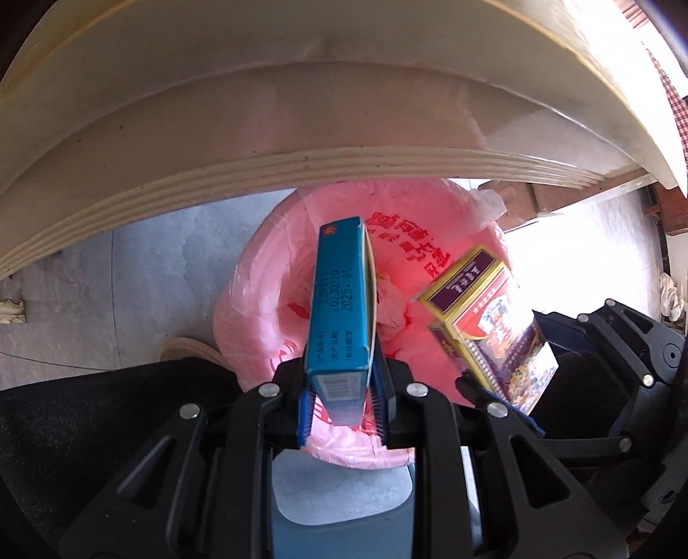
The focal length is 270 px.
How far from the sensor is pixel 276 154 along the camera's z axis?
8.0 cm

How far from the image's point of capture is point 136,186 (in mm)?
72

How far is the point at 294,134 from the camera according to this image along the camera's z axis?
0.07 m

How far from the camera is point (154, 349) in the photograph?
395 millimetres

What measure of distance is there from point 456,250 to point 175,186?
261mm

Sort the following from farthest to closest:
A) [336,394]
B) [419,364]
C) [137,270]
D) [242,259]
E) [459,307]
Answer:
[137,270], [419,364], [242,259], [459,307], [336,394]

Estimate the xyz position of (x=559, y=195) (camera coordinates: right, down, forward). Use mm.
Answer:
(204, -77, 180)

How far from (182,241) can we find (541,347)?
52.5cm

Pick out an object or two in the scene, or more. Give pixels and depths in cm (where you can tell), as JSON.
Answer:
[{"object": "pink plastic bag", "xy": [275, 258]}, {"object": "table", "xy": [301, 108], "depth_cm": 6.7}, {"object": "pale tiled floor", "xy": [129, 267], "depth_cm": 39.6}, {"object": "blue carton", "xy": [344, 301], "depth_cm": 7.8}]

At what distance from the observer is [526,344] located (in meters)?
0.12

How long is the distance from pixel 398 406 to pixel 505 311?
0.09 m

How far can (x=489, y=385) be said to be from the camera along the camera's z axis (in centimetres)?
11.4

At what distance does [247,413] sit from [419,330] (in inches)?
13.53

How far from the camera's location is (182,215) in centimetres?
42.5

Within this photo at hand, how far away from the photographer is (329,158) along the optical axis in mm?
89

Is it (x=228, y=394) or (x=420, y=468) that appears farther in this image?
(x=228, y=394)

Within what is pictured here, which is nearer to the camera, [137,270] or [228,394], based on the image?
[228,394]

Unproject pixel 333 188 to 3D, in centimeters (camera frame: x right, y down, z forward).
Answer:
(-0.8, -6.7, 19.3)
